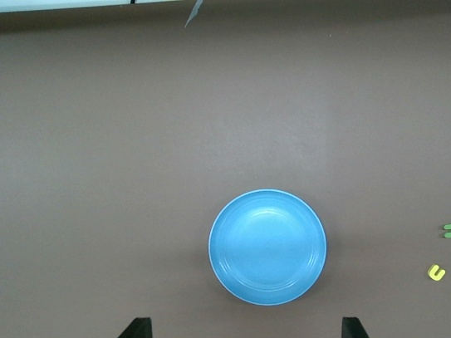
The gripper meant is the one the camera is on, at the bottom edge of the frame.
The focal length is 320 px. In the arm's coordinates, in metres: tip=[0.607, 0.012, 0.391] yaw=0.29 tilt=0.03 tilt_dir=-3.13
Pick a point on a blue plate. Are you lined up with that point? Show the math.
Blue plate: at (267, 241)
Going straight down, the gripper lands at: (269, 220)
Gap right in the image ≈ -0.004 m
Gap up in the image ≈ -0.035 m
Image right, in the arm's axes = (cos(yaw), sin(yaw)) = (cos(0.29), sin(0.29)) = (0.958, 0.286)
Image up, in the arm's axes = (-sin(yaw), cos(yaw)) = (-0.286, 0.958)
Move = gap right * image right + gap up * image up = -0.004 * (0.958, 0.286) + (-0.035) * (-0.286, 0.958) = (0.006, -0.035) m
Goal = tip + move = (0.607, 0.012) + (0.006, -0.035) = (0.613, -0.023) m
Distance to move = sqrt(0.006^2 + (-0.035)^2) = 0.036 m
Lined up (within 0.02 m)? 0.036 >= 0.02, so no
